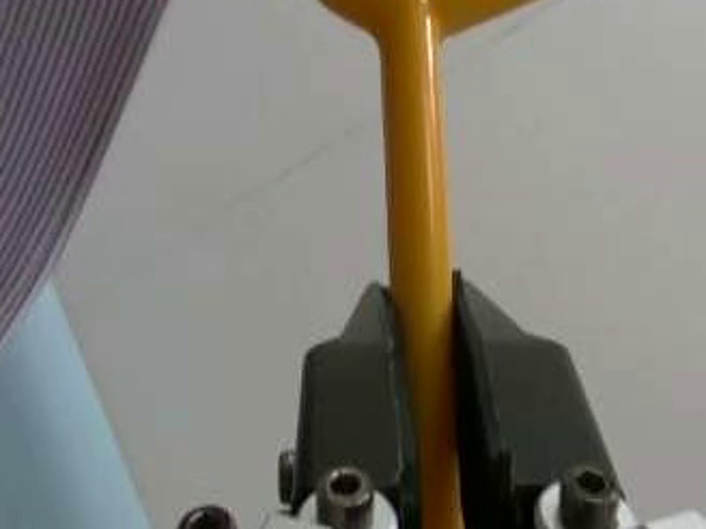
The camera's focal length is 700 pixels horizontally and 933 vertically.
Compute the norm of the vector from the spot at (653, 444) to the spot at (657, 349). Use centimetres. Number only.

6.9

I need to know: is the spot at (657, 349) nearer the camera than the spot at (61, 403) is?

nope

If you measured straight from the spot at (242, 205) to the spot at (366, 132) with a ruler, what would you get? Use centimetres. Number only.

12.8

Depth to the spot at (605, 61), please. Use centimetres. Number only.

70.7

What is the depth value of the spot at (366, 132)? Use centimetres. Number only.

65.6

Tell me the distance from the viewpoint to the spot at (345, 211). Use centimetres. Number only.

63.5

